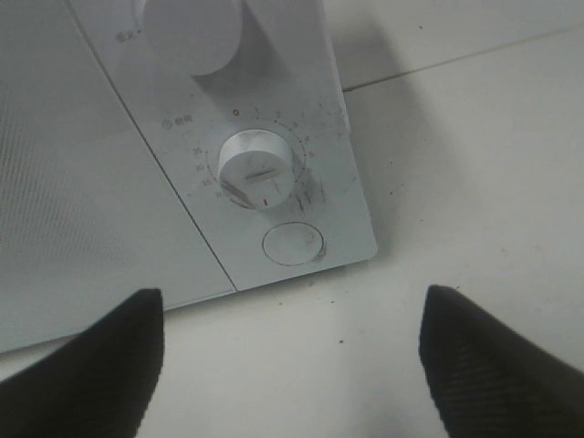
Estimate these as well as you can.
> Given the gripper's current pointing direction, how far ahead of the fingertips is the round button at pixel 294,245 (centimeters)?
13.7 cm
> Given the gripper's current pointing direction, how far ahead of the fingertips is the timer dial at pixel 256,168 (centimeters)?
10.0 cm
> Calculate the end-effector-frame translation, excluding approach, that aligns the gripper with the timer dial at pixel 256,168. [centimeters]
left by 1.4 cm, up by 1.2 cm
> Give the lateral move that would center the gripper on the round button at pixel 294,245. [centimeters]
right by 0.4 cm
